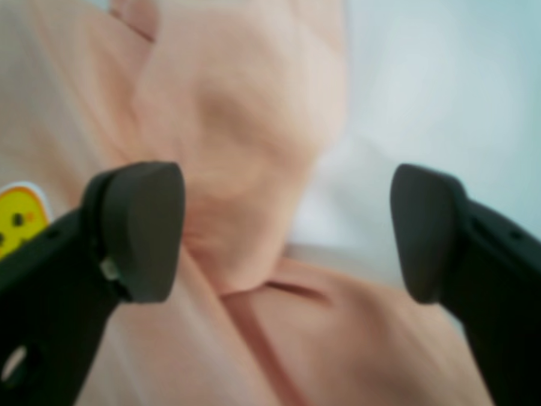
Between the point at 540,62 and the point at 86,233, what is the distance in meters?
0.147

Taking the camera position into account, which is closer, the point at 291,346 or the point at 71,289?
the point at 71,289

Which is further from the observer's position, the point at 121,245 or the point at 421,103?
the point at 421,103

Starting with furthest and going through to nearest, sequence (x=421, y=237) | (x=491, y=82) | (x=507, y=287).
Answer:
(x=491, y=82)
(x=421, y=237)
(x=507, y=287)

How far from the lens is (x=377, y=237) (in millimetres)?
126

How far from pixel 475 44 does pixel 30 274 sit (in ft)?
0.490

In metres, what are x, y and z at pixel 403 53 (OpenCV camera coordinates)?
(0.053, -0.059, 0.129)

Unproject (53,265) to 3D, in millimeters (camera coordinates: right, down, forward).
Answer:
(-41, 12, 64)

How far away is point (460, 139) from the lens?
11.7cm

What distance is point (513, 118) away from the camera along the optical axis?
0.110m

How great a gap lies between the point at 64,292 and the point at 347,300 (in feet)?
0.316

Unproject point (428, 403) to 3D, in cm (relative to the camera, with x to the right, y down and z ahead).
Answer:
(5.6, 7.1, 11.3)

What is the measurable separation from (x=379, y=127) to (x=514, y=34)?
0.181ft

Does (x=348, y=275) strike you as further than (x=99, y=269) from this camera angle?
Yes

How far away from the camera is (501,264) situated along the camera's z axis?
0.059 metres

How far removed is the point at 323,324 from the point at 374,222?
1.79 inches

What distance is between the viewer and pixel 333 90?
0.138m

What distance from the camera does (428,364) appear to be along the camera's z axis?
0.113 meters

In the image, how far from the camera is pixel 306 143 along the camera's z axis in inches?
5.44

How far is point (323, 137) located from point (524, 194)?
0.244ft

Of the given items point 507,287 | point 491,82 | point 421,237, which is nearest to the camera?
point 507,287

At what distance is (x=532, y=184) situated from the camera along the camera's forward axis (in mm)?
106

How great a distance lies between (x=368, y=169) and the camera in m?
0.130
